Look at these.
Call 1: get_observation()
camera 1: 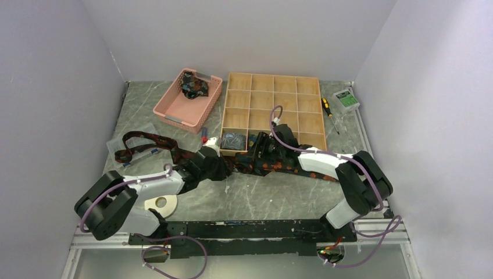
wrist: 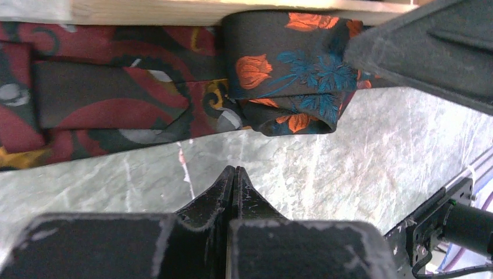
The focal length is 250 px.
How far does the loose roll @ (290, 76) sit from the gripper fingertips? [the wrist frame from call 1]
Distance is 0.062 metres.
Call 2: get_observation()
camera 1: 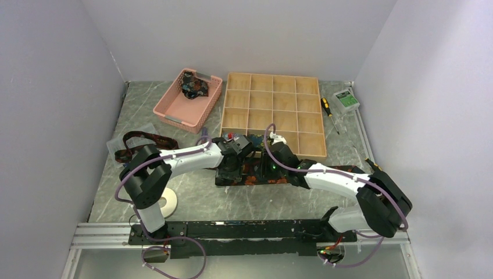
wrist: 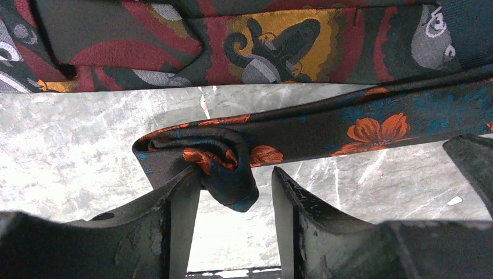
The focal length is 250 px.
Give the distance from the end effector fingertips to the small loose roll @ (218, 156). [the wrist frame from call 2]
About 0.017 metres from the small loose roll @ (218, 156).
